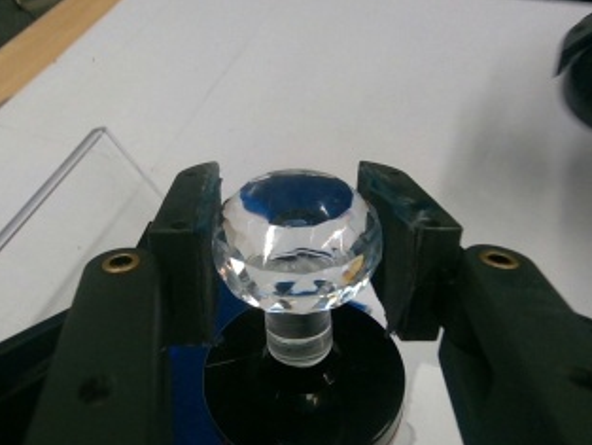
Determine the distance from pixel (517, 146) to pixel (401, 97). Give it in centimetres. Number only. 8.3
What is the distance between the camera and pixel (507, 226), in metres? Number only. 0.237
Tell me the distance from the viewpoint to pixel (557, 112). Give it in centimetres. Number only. 28.8
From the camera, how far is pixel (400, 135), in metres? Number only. 0.279
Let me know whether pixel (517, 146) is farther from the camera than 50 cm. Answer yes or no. no
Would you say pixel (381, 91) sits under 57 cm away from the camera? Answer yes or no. yes
